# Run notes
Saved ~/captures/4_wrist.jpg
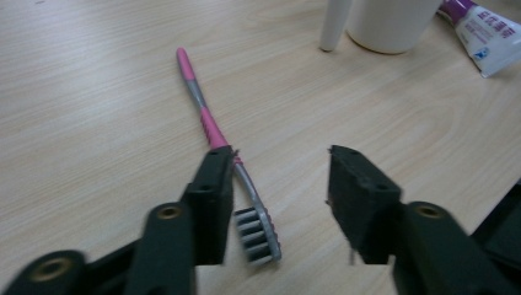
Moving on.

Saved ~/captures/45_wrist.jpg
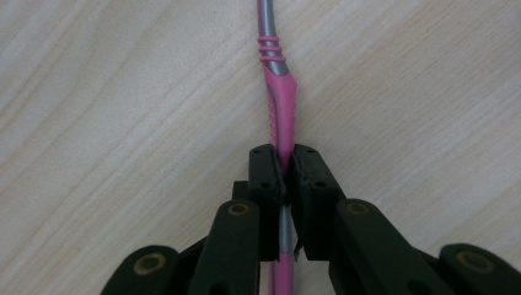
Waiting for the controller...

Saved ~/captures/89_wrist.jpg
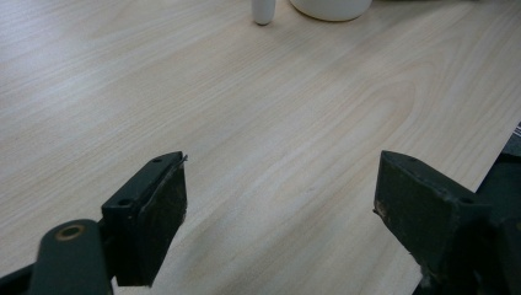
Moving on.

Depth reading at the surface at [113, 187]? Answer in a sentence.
Looking through the camera, the surface at [113, 187] is about 129 millimetres away.
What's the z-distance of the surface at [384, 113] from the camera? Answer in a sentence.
The distance from the camera to the surface at [384, 113] is 163 millimetres.
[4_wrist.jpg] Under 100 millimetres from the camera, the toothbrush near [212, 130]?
no
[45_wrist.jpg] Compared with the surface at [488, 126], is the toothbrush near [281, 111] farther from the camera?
no
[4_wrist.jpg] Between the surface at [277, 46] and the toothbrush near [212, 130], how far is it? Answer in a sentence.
The estimated distance from the surface at [277, 46] to the toothbrush near [212, 130] is 125 millimetres.
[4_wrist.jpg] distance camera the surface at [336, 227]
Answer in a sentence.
The depth of the surface at [336, 227] is 146 millimetres.
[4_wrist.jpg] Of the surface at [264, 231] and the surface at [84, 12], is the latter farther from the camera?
yes
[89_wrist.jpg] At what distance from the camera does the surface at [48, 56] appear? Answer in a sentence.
The surface at [48, 56] sits 177 millimetres from the camera.
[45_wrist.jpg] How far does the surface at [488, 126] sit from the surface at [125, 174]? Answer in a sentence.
Measured in 3D, the distance from the surface at [125, 174] to the surface at [488, 126] is 151 millimetres.
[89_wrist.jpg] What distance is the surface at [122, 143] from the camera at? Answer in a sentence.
Along the camera's viewing axis, the surface at [122, 143] is 143 millimetres out.
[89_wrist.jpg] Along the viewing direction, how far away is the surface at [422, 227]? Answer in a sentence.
The camera's distance to the surface at [422, 227] comes out to 72 millimetres.
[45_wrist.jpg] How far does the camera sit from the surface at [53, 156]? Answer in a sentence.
The distance from the camera to the surface at [53, 156] is 113 millimetres.
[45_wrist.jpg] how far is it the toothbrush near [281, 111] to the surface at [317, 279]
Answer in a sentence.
The distance from the toothbrush near [281, 111] to the surface at [317, 279] is 77 millimetres.
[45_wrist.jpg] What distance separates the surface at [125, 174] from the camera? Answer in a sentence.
The estimated depth of the surface at [125, 174] from the camera is 113 millimetres.
